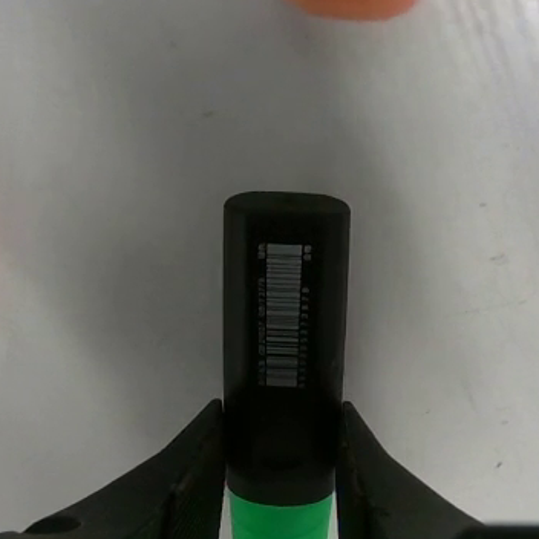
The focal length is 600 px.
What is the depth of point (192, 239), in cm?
13.1
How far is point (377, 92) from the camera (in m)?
0.11
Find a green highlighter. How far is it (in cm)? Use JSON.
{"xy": [285, 239], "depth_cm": 11.2}
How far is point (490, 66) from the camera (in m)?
0.11
